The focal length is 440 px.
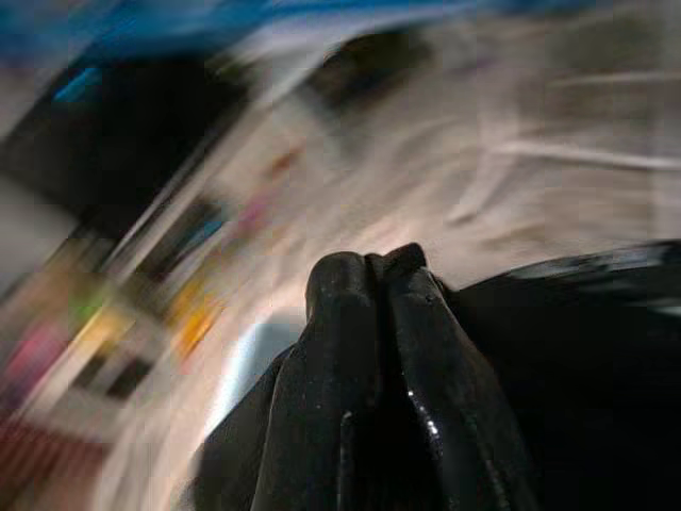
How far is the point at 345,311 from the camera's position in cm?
6.9

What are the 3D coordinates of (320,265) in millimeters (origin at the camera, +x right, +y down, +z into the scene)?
(-5, 3, 94)

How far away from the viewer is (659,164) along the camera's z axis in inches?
35.02

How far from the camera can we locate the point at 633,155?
36.58 inches

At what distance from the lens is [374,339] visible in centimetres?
6.5

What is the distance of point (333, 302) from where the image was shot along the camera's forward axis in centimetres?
7.2

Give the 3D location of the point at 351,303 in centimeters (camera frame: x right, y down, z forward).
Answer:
(0.1, 0.8, 7.1)

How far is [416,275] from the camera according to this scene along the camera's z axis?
85 millimetres

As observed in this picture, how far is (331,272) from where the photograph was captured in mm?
87

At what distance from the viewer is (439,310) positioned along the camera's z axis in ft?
0.233

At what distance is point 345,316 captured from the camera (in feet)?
0.222

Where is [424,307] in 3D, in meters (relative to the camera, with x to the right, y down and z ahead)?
(0.013, 0.009, 0.071)
